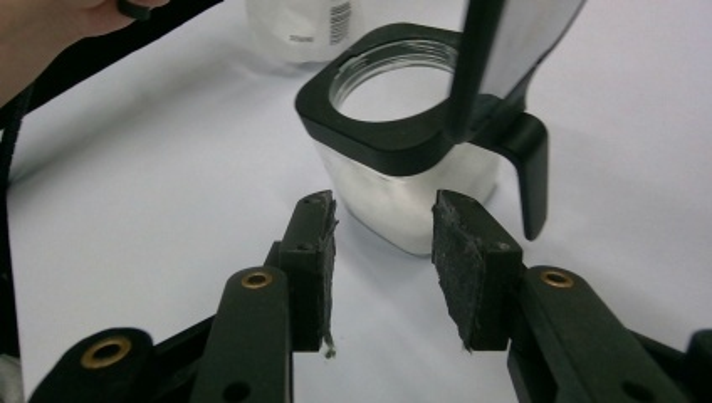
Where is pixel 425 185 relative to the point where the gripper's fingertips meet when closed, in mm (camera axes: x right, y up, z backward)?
(19, 13, -32)

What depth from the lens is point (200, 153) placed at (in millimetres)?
297

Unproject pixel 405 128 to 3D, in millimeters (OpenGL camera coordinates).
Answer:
(18, 26, -130)

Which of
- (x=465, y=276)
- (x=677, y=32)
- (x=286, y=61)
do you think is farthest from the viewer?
(x=286, y=61)

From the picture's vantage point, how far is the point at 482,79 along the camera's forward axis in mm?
79

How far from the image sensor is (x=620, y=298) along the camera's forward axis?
15.2 cm

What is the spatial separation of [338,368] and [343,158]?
0.094m

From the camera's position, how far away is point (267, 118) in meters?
0.302

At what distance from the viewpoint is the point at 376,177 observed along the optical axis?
0.145 metres

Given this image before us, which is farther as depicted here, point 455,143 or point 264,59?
point 264,59

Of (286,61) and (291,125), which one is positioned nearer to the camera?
(291,125)

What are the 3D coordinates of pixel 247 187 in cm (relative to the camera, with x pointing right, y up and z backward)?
(-7.6, 1.0, -25.6)

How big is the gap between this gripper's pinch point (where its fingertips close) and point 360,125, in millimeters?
44

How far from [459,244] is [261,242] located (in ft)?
0.528

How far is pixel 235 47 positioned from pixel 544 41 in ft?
1.235

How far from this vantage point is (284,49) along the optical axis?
0.320 meters

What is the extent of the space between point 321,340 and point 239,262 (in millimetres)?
151

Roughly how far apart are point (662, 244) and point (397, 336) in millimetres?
125

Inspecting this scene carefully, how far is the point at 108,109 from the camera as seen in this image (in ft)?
1.280

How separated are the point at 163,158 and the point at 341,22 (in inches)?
7.37

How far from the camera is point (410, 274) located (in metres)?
0.184

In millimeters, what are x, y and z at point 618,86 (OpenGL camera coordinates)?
(164, 71, -225)

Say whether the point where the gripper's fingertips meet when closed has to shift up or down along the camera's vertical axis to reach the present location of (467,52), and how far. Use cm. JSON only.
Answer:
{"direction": "up", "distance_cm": 3.6}

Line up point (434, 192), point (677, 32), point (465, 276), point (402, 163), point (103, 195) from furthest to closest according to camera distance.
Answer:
point (103, 195), point (677, 32), point (434, 192), point (402, 163), point (465, 276)

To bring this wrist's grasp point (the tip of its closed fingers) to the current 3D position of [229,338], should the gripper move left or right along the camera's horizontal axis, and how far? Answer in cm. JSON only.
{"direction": "left", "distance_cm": 2.9}

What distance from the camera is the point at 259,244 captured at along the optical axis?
222 millimetres
